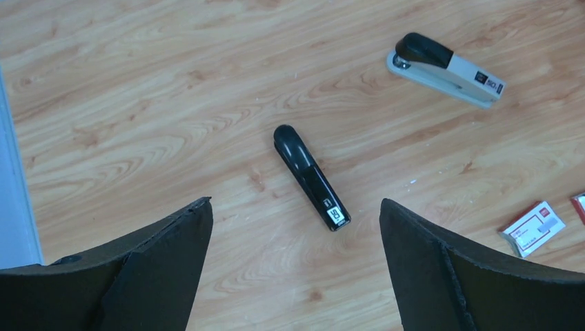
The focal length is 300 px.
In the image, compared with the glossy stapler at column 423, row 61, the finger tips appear lower.
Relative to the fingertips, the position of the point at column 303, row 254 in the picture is lower.
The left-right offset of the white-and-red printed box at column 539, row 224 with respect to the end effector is 30.3 centimeters right.
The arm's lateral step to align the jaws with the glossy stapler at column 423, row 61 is 15.7 centimeters right.
